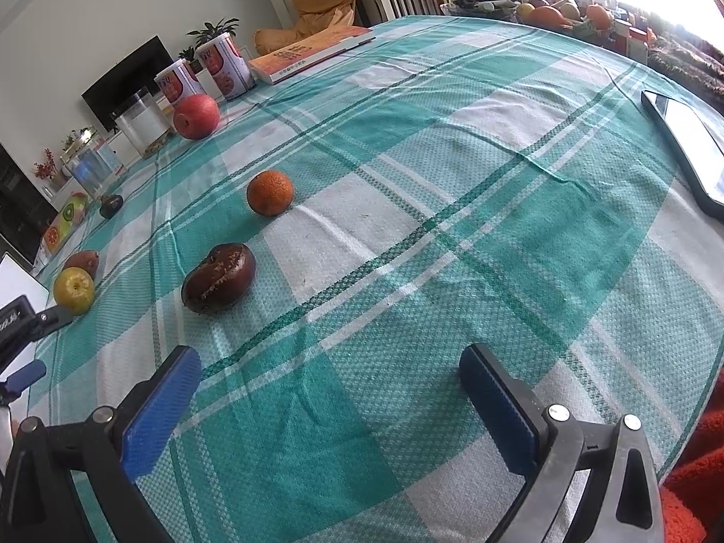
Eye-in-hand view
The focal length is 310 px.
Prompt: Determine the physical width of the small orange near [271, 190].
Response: 3.2 centimeters.

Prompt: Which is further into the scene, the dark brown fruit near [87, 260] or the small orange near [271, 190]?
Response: The dark brown fruit.

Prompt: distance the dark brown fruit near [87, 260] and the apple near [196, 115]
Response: 23.4 centimeters.

